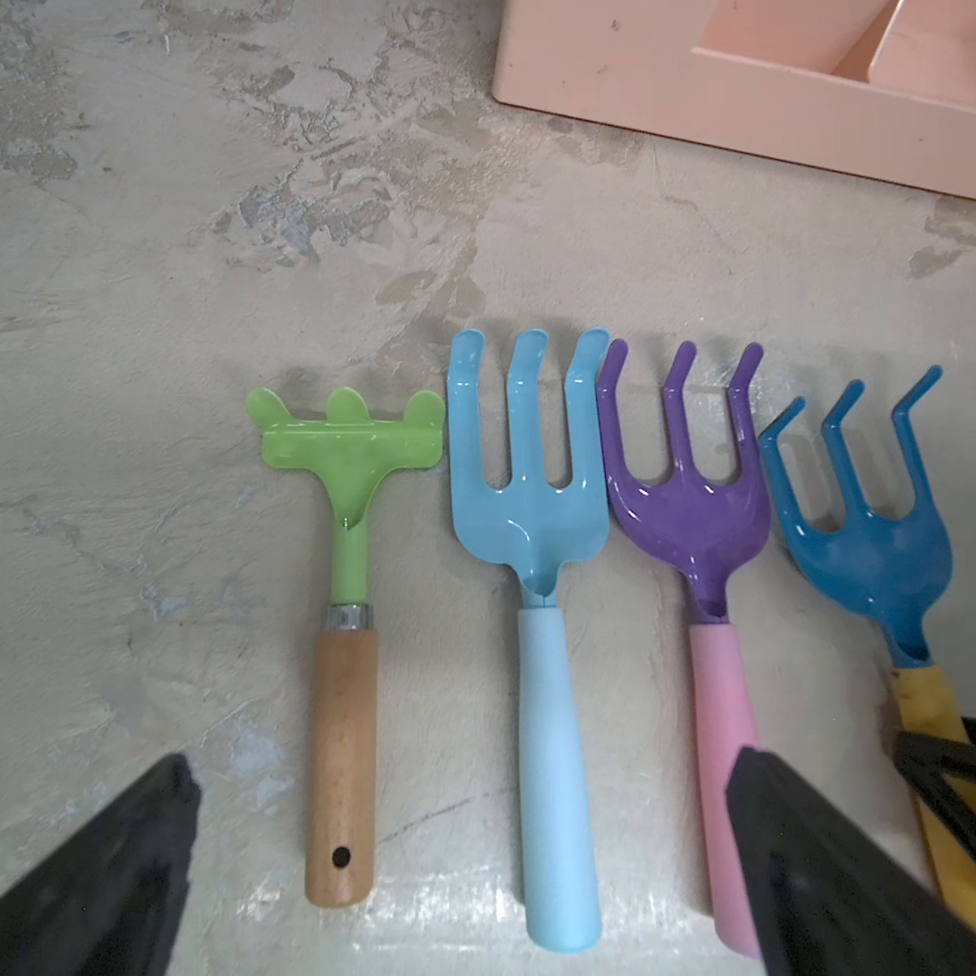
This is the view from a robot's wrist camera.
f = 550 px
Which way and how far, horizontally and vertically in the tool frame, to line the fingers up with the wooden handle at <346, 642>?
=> The gripper should go 4.4cm to the left and 4.7cm down.
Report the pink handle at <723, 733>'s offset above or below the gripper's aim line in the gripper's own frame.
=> In gripper coordinates, the vertical correction needed to align with the pink handle at <723, 733> is 8.1cm down.
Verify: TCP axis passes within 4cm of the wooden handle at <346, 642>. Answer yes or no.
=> no
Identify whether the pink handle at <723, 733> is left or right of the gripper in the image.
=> I'm going with right.
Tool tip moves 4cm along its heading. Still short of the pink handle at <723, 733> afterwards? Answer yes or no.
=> yes
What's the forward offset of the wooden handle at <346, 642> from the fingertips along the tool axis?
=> Approximately 8.3cm.
